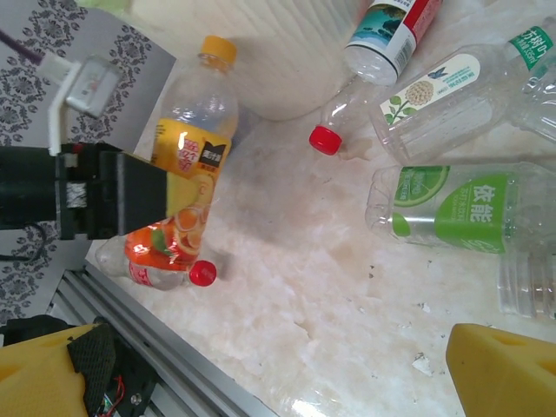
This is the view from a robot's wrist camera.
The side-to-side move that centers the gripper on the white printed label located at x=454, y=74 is 13.7 cm right.
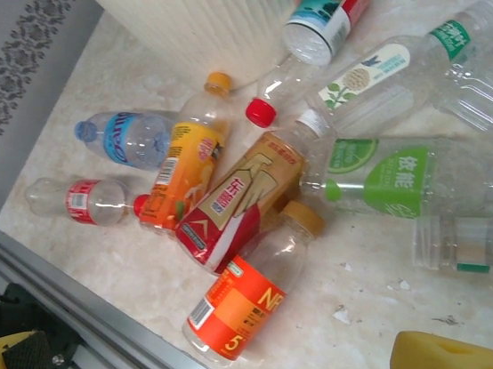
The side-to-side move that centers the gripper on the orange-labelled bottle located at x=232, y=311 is 1.2 cm right.
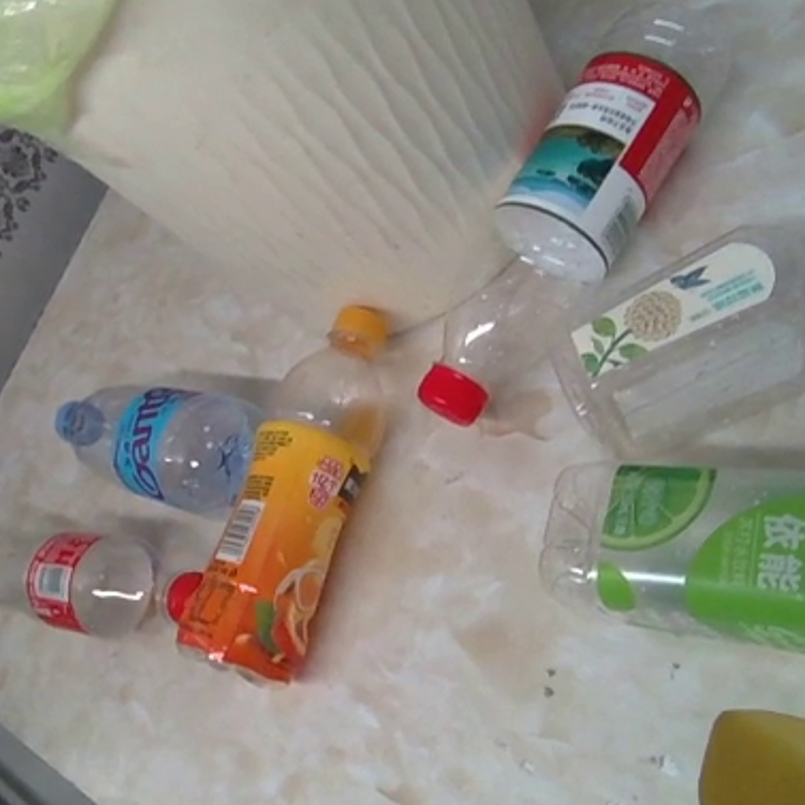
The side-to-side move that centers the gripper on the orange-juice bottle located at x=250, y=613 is 1.6 cm left.
